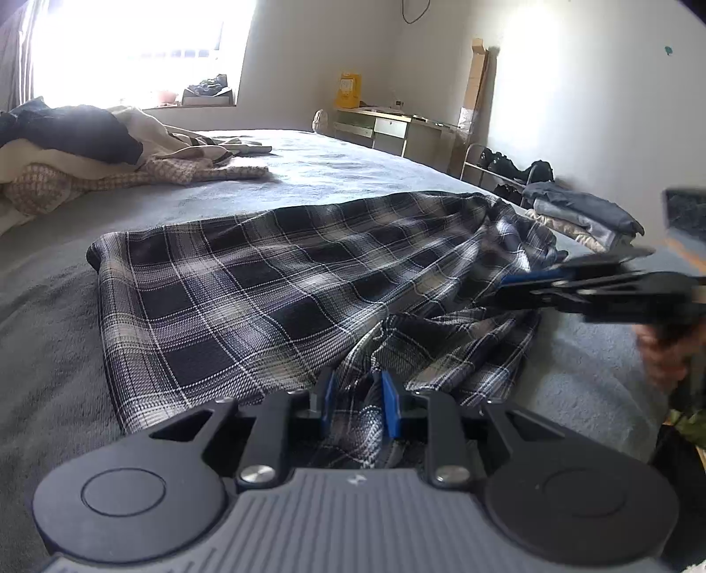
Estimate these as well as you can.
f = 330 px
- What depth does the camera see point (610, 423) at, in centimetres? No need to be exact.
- I'd estimate 16 cm.
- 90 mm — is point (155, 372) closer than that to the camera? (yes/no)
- No.
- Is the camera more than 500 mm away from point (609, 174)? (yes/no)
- Yes.
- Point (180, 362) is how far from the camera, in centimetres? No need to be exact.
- Around 14 cm.
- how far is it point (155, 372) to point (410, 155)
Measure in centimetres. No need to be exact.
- They're about 191 cm apart.
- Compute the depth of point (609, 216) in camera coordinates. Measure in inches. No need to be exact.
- About 21 in from the camera.
